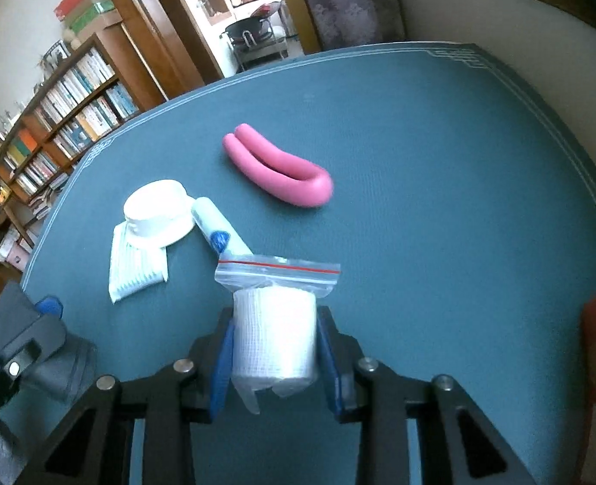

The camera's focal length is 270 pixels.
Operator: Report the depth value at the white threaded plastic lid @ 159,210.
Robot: 159 mm
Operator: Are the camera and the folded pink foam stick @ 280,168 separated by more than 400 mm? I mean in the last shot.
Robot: No
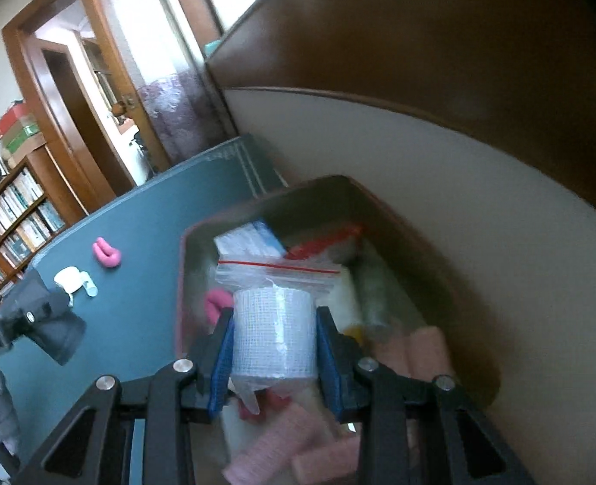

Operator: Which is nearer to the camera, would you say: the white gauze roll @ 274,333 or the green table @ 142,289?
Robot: The white gauze roll
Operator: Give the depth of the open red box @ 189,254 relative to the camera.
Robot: 234 mm
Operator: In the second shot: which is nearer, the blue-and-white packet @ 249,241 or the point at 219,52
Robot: The blue-and-white packet @ 249,241
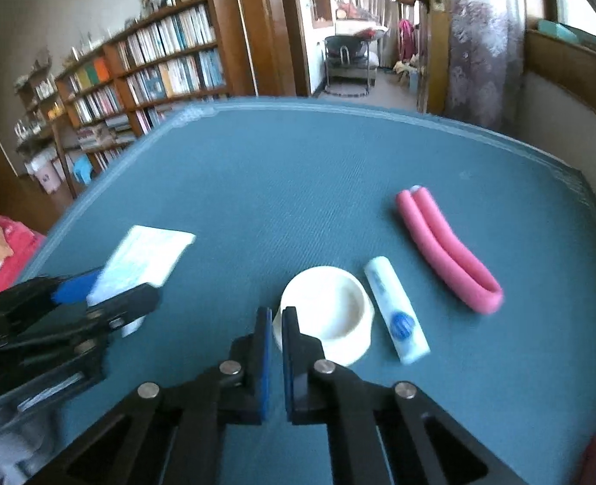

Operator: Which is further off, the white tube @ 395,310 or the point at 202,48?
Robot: The point at 202,48
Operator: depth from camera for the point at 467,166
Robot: 246 mm
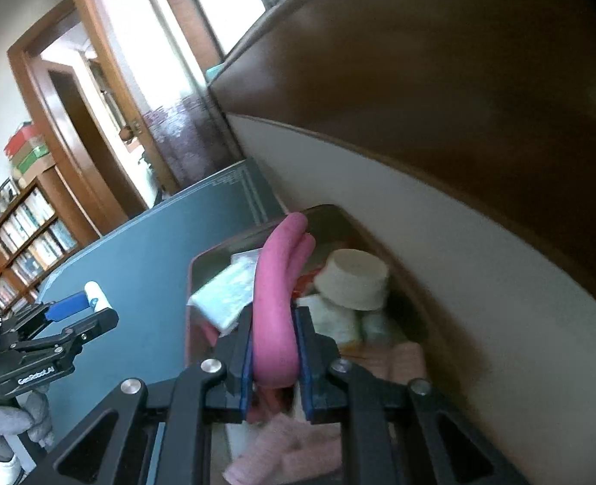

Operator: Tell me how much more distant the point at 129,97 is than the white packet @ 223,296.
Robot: 378 mm
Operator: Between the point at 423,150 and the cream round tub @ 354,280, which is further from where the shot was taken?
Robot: The cream round tub @ 354,280
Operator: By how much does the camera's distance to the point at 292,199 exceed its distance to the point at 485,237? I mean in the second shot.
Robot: 150 mm
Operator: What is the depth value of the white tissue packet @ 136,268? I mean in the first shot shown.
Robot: 159 mm
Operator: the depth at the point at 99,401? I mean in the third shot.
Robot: 120 mm
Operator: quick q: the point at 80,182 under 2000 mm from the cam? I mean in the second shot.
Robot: Yes
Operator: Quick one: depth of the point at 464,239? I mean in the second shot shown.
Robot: 132 mm
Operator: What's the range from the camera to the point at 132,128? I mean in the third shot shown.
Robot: 1409 mm
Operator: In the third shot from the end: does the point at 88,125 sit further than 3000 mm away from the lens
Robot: No
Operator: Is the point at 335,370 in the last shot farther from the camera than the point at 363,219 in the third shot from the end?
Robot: No
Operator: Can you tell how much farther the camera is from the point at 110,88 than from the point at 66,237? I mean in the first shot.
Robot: 661 mm
